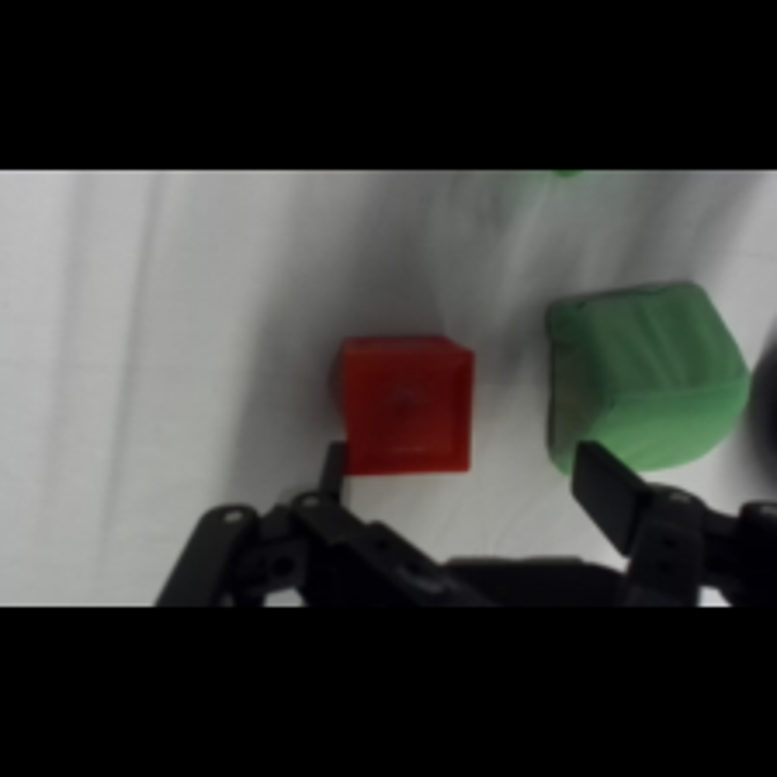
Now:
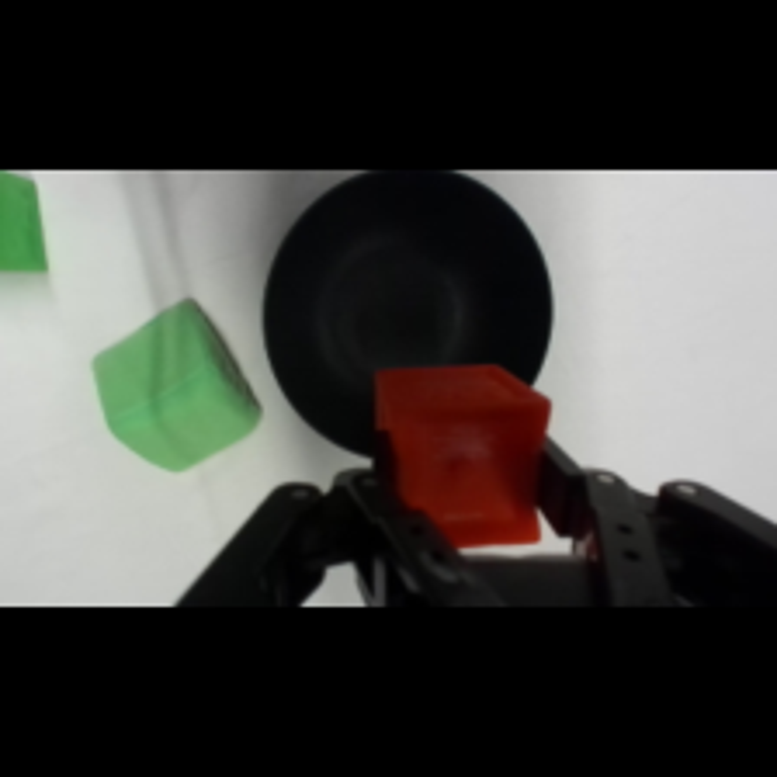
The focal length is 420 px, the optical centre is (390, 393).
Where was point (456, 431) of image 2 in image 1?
moved
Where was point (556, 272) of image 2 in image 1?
out of view
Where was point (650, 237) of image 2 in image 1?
out of view
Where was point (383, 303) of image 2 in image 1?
out of view
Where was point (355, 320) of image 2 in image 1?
out of view
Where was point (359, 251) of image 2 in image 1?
out of view
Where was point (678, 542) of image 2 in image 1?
on the gripper
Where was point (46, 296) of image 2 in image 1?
[549, 205]
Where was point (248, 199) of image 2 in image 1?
out of view
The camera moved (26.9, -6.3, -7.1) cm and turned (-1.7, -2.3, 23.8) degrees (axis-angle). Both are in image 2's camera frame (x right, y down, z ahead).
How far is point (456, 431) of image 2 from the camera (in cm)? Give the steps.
In image 1: it moved, so can't triangulate
Depth ≈ 13.3 cm
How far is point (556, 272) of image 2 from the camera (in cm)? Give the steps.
In image 1: out of view, so can't triangulate
Depth ≈ 32.1 cm
